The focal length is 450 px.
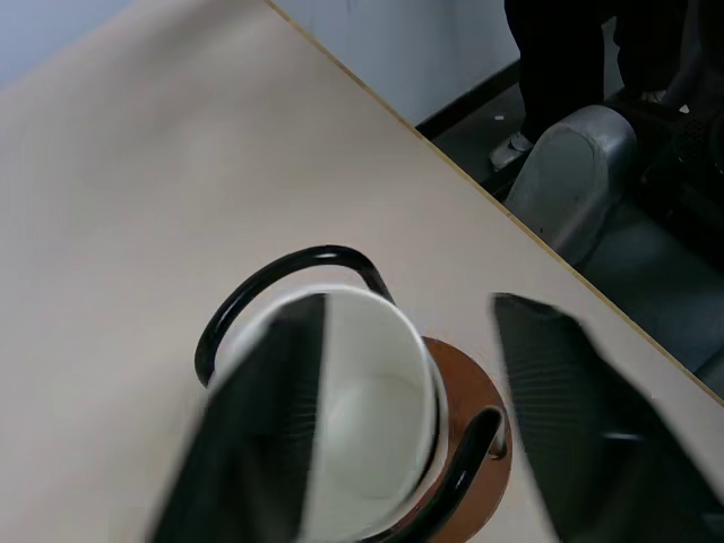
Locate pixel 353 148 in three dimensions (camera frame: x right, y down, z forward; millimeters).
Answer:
(-6, -88, 316)

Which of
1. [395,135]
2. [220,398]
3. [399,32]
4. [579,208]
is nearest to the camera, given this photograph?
[220,398]

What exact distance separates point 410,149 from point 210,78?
0.651ft

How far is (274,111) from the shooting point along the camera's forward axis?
13.77 inches

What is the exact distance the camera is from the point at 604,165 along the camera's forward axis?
0.354 metres

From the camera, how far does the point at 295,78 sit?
0.359 meters

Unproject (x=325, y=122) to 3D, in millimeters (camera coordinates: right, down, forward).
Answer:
(-28, -113, 333)

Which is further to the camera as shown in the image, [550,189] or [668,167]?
[550,189]

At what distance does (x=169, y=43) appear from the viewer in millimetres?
415

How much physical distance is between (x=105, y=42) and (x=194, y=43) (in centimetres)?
11.5

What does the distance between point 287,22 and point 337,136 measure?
0.480 feet

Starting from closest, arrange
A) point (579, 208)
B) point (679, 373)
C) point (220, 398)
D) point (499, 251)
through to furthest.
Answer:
1. point (220, 398)
2. point (679, 373)
3. point (499, 251)
4. point (579, 208)

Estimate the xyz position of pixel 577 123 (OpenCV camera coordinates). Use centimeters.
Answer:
(17.8, -12.4, 36.5)

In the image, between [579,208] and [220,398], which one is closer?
[220,398]

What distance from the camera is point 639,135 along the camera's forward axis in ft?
1.143

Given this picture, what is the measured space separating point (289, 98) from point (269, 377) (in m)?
0.325

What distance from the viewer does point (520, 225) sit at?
0.793 ft

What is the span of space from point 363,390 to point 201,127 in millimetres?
282

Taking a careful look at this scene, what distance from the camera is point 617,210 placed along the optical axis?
1.290 feet

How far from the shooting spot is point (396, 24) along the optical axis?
35.29 inches

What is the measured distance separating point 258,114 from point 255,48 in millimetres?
80

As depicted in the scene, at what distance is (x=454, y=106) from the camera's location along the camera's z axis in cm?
114.8

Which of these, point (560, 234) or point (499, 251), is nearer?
point (499, 251)
